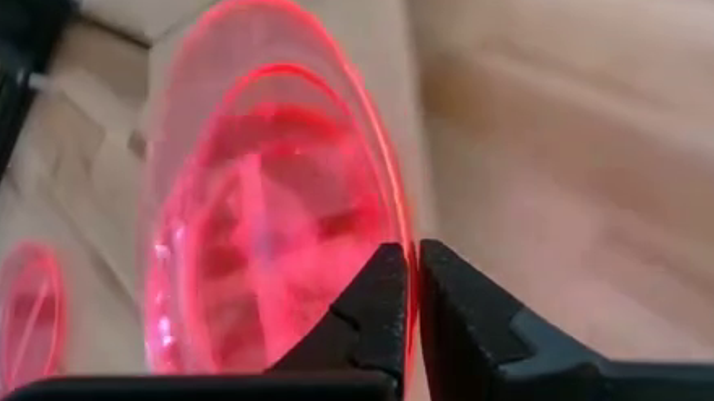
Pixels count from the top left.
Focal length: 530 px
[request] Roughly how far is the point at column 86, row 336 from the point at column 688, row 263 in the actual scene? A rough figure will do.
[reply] Approx. 44 cm
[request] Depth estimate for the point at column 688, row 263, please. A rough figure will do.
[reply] Approx. 20 cm
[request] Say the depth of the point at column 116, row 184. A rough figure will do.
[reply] Approx. 45 cm
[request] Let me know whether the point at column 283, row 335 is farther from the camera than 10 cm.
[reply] Yes
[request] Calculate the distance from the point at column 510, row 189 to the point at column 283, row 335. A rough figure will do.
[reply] Approx. 12 cm
